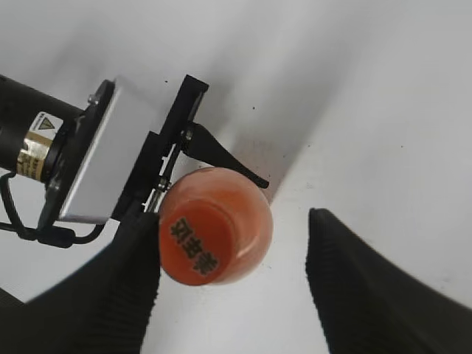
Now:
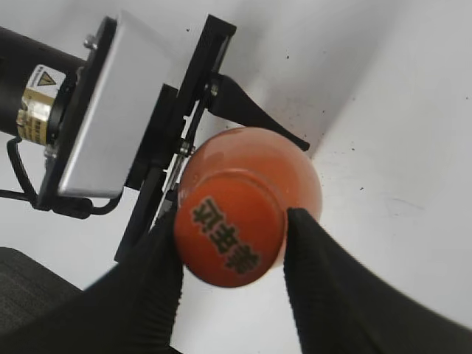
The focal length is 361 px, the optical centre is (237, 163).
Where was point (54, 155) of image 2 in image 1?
[57, 187]
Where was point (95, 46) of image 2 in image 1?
[96, 102]
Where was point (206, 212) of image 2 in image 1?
[180, 228]
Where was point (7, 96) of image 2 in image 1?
[11, 137]
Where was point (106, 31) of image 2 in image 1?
[106, 91]
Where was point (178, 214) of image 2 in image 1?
[158, 230]
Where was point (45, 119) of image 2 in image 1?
[43, 158]
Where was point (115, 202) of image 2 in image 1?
[98, 231]
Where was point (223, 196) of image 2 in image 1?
[191, 217]
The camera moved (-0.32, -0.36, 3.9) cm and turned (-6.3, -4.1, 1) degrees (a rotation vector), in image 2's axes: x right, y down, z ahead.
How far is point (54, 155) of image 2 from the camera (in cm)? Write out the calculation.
Match in image 1: (57, 187)
Lens distortion: small
Corrected for the turn = (57, 187) rotated by (6.3, 4.1, -1) degrees = (89, 150)
Disparity in x = 89 - 54 = 35 px
Pixels from centre = 89 - 237 = -148 px
Depth = (focal length * move right - pixels from centre * move ahead) / disparity = (361 * (-0.32) - (-148) * 3.9) / 35 = (-115.52 - (-577.2)) / 35 = 461.68 / 35 = 13.2 cm
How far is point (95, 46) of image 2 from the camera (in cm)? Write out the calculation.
Match in image 1: (96, 102)
Lens distortion: small
Corrected for the turn = (96, 102) rotated by (6.3, 4.1, -1) degrees = (121, 65)
Disparity in x = 121 - 95 = 26 px
Pixels from centre = 121 - 237 = -116 px
Depth = (focal length * move right - pixels from centre * move ahead) / disparity = (361 * (-0.32) - (-116) * 3.9) / 26 = (-115.52 - (-452.4)) / 26 = 336.88 / 26 = 13.0 cm
